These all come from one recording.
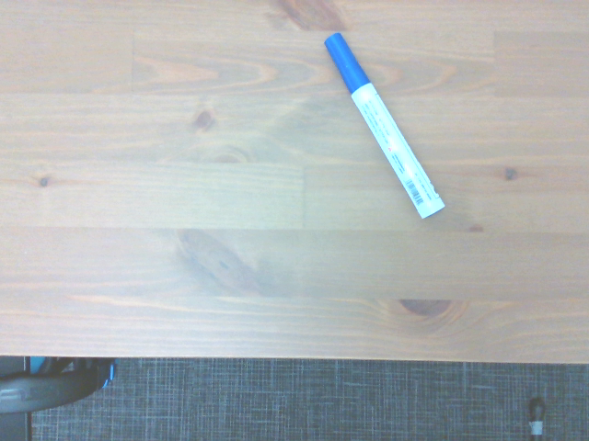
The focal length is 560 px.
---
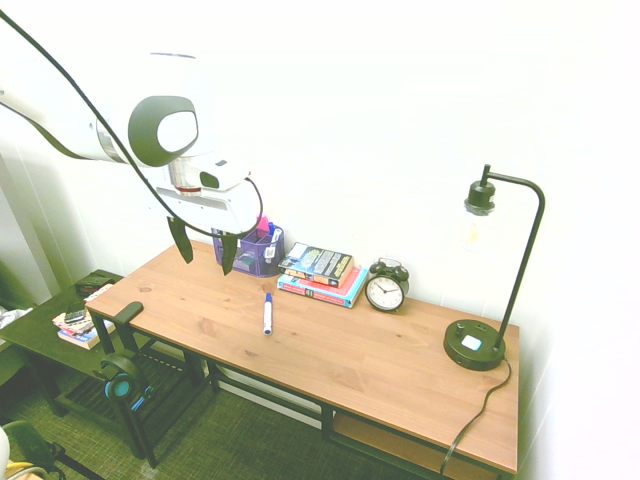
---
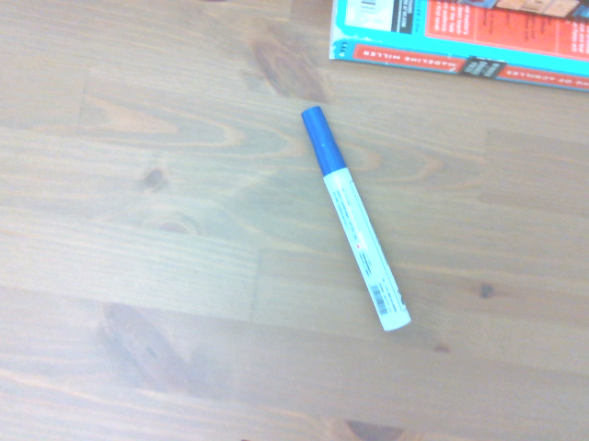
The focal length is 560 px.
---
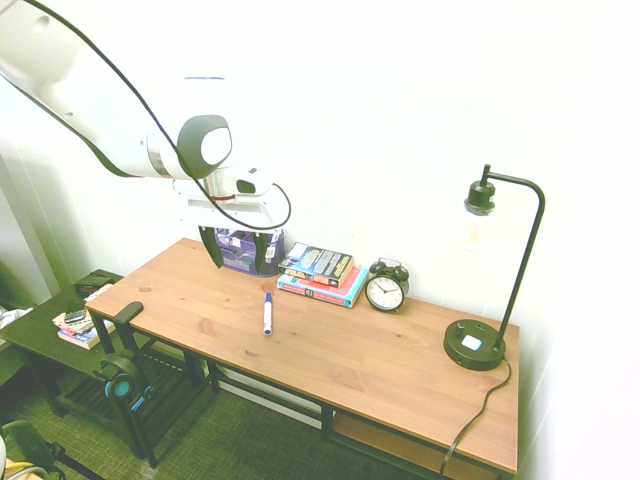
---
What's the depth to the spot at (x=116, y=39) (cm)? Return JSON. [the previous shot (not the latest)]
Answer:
{"answer_cm": 33.8}
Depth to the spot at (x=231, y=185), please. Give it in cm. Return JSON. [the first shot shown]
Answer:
{"answer_cm": 37.4}
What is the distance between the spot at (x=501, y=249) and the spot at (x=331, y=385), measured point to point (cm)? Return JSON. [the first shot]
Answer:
{"answer_cm": 71.3}
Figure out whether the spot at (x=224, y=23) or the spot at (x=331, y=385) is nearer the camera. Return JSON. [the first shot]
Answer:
{"answer": "spot at (x=224, y=23)"}
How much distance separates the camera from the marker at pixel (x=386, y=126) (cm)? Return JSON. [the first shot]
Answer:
{"answer_cm": 35.8}
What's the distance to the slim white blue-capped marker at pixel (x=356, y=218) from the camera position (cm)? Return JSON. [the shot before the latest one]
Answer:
{"answer_cm": 31.8}
